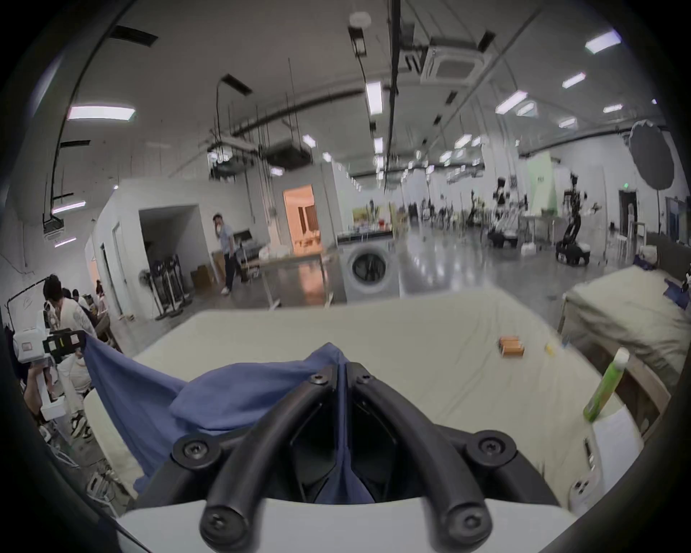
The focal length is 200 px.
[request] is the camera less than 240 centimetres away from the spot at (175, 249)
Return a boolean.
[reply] false
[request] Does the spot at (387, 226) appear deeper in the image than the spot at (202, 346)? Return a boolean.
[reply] true
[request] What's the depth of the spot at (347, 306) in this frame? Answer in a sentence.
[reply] The camera is separated from the spot at (347, 306) by 107.7 centimetres.
